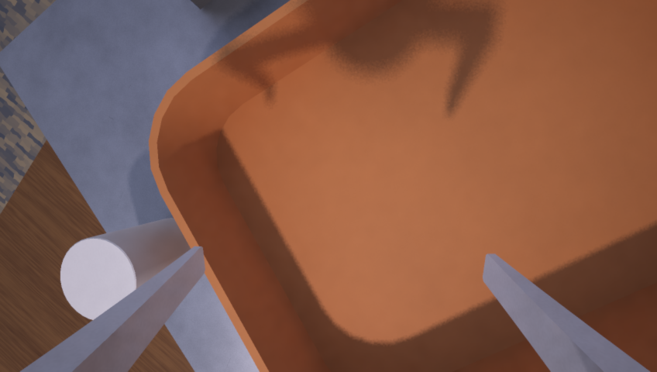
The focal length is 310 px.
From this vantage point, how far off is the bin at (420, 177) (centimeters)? Approximately 21.5 cm.
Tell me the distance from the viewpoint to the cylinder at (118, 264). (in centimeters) Around 17.6 cm.
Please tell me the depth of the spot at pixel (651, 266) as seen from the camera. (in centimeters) It's about 19.8 cm away.
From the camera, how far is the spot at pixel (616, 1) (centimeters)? Roughly 19.2 cm from the viewpoint.
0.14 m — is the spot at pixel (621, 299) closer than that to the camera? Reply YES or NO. NO
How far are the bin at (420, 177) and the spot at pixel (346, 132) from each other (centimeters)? Roughly 5.9 cm.
